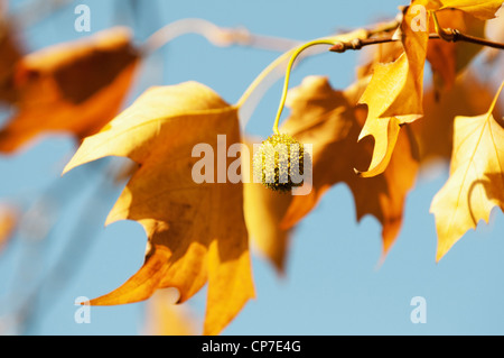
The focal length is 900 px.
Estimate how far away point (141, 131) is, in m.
0.43
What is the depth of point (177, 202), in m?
0.45
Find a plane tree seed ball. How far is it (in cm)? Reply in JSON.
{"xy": [280, 163], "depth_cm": 42.3}
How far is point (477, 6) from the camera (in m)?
0.40
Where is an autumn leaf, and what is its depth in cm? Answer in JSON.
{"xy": [179, 199], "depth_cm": 45.5}
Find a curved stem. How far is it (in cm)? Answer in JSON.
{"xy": [288, 74], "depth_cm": 41.8}
